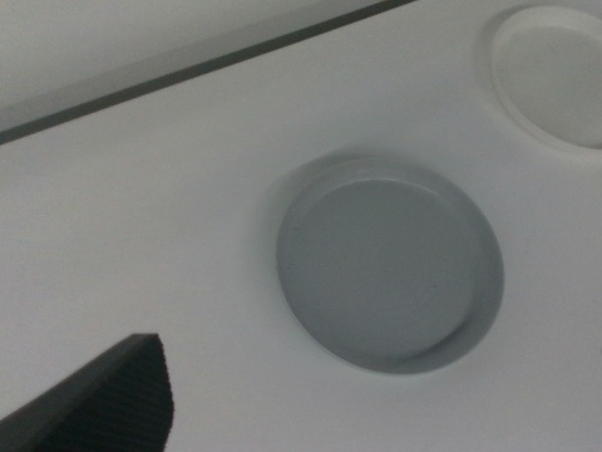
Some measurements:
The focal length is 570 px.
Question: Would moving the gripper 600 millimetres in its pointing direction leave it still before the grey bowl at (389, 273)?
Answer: No.

